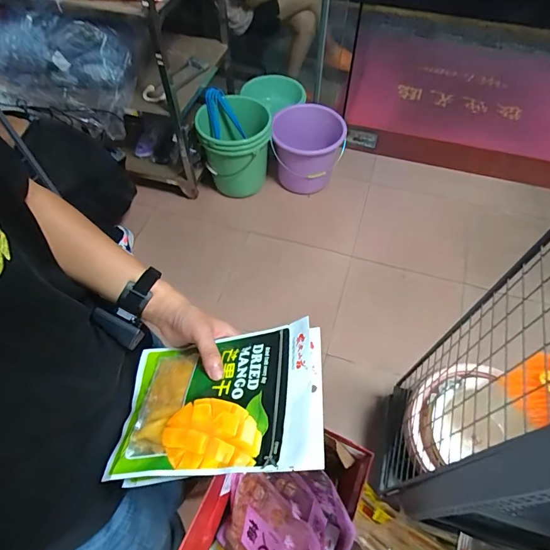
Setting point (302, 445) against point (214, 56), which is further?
point (214, 56)

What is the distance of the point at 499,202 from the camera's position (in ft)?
6.154

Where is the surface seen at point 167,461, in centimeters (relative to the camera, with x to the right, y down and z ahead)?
(-11.6, 20.2, 41.8)

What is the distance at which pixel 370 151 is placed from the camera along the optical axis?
216.3 centimetres

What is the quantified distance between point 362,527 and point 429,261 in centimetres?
123.8

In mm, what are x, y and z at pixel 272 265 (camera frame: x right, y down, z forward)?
(-12, -43, 1695)

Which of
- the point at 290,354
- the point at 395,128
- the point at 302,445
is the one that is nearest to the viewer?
the point at 302,445

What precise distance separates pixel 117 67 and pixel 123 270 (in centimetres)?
130.7

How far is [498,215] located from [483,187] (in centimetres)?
17.3

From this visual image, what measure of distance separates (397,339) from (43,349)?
132.0 cm

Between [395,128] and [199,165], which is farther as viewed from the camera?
[395,128]

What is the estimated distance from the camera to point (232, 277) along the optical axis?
1.696 m

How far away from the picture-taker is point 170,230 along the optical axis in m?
1.860

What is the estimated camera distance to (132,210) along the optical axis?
192.0 centimetres

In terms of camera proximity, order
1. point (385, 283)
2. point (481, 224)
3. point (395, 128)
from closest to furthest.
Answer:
1. point (385, 283)
2. point (481, 224)
3. point (395, 128)

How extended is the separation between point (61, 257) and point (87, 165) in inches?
46.21

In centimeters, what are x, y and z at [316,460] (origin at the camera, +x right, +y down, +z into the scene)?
(4.1, 18.0, 37.6)

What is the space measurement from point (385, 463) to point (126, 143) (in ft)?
5.742

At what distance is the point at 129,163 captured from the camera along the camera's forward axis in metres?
1.832

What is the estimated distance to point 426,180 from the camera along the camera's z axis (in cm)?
199.8

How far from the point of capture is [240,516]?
64.8cm

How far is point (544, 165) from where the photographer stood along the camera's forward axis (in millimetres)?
2054
